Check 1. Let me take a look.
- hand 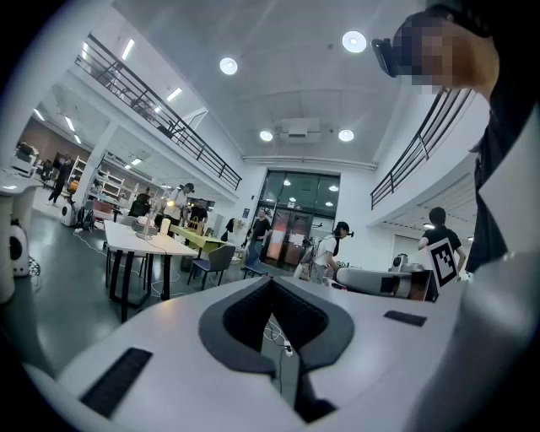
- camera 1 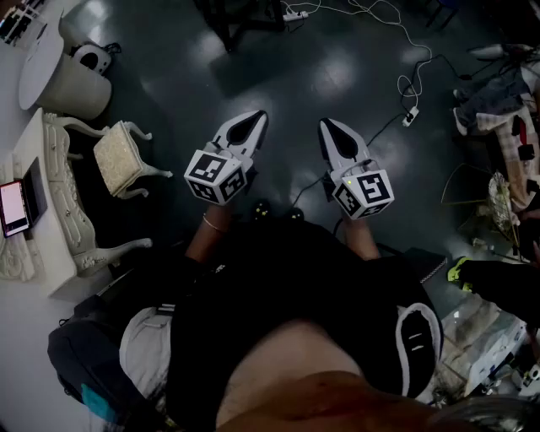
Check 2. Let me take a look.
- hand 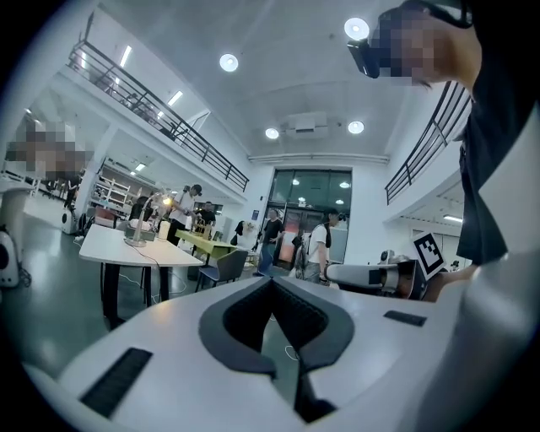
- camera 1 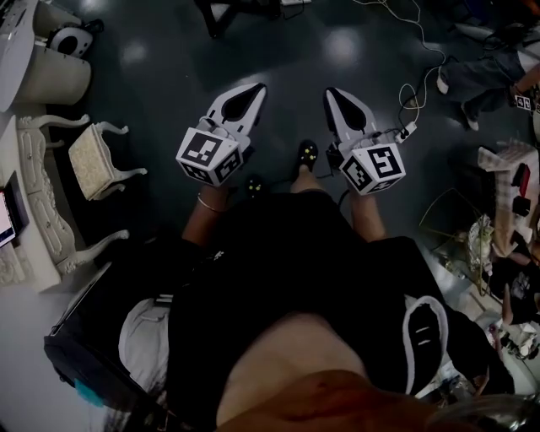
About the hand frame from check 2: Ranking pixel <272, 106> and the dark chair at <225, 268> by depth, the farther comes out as pixel <272, 106>.
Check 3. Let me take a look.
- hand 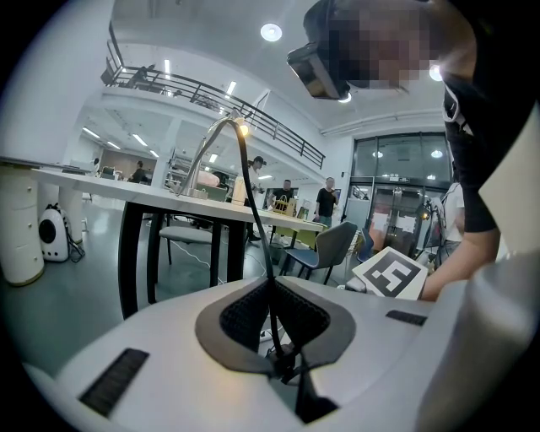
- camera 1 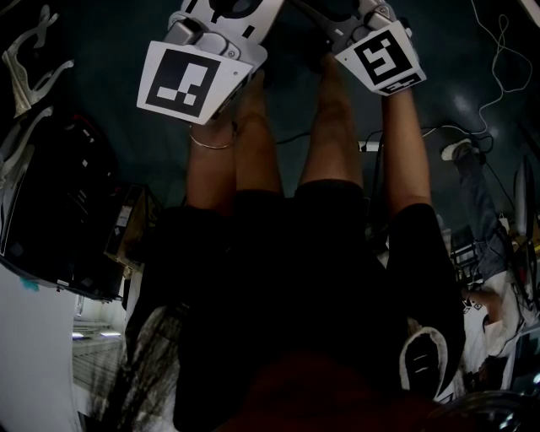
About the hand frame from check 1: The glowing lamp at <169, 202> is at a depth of 3.3 feet.
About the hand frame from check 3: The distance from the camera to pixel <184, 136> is 9.9 feet.
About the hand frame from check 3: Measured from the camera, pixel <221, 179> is 6.0 feet away.
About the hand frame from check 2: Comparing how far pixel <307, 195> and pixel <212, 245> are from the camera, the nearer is pixel <212, 245>.
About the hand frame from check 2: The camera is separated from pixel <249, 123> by 15.9 feet.
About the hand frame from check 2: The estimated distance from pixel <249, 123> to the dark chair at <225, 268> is 19.2 feet.
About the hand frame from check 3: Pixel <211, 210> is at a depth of 0.6 feet.
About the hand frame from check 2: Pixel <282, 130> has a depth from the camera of 15.6 feet.
